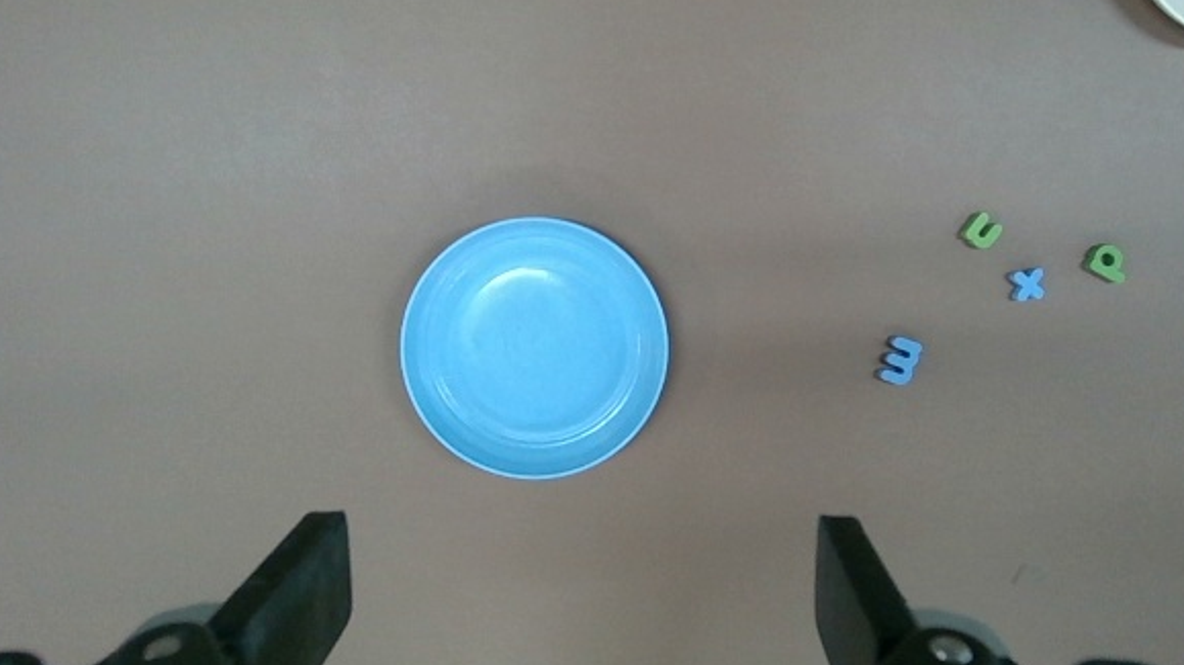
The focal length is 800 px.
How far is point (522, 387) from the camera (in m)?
0.613
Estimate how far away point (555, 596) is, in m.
0.637
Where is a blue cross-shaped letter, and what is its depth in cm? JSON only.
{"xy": [1027, 281], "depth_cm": 63.0}
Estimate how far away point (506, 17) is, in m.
0.593
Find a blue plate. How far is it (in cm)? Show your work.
Pixel: (532, 344)
Endpoints: (401, 347), (667, 347)
Size in the image = 667 - 401 = 266 px
Actual size: about 19.8 cm
Distance from the camera = focal length * actual size / size in the image = 800 * 19.8 / 266 = 59.5 cm
